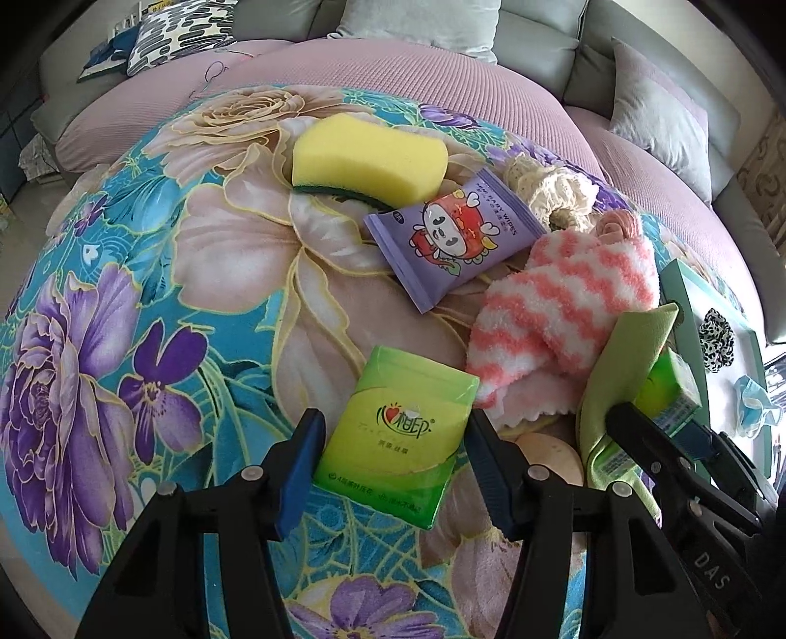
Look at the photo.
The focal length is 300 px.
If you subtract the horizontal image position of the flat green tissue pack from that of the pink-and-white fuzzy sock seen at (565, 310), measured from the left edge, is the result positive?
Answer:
yes
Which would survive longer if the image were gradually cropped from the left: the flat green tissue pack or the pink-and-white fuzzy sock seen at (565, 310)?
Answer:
the pink-and-white fuzzy sock
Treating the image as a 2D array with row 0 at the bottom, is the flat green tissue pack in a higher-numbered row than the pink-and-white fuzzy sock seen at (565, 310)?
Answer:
no
